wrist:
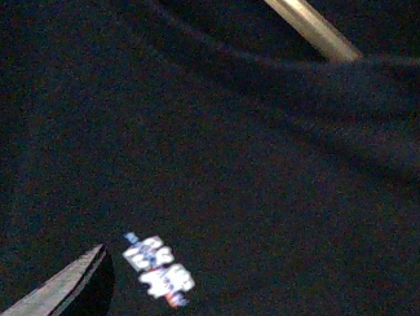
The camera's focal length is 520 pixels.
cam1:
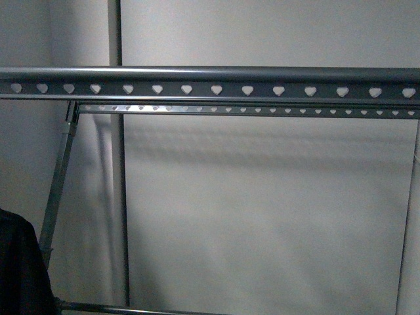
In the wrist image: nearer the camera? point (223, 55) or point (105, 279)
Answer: point (105, 279)
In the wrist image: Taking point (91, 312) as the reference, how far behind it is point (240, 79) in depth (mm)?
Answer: 56 millimetres
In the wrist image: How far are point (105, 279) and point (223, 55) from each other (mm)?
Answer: 72 millimetres
